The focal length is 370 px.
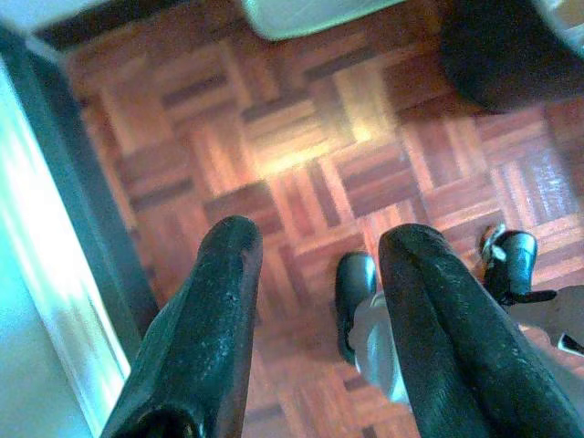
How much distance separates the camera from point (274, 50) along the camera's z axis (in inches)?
25.70

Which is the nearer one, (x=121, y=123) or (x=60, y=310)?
(x=60, y=310)

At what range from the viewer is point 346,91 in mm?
656

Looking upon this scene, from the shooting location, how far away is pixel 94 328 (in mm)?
591

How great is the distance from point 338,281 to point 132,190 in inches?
16.37

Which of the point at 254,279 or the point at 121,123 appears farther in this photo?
the point at 121,123

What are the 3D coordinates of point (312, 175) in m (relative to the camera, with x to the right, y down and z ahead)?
(0.031, -0.076, 0.672)

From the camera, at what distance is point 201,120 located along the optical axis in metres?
0.67

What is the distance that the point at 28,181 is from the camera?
0.57 metres

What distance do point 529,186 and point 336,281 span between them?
383 mm

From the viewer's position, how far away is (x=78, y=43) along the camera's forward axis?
660 millimetres

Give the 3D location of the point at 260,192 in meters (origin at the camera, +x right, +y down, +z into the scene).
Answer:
(-0.063, -0.047, 0.679)

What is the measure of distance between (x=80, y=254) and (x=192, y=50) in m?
0.40

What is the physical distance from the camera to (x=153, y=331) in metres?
0.06

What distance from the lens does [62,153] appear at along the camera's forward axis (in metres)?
0.61

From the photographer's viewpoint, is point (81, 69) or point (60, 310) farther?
point (81, 69)

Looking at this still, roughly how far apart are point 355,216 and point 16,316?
21.38 inches

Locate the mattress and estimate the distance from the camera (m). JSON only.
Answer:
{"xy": [310, 15], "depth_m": 0.608}
